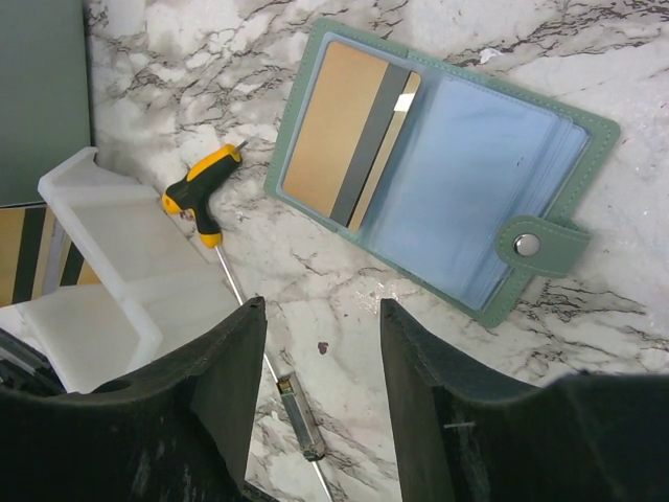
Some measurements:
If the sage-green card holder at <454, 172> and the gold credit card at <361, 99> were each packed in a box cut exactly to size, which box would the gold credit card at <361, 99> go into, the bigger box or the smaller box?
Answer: The smaller box.
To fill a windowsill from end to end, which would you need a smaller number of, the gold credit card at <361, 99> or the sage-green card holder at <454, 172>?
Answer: The sage-green card holder.
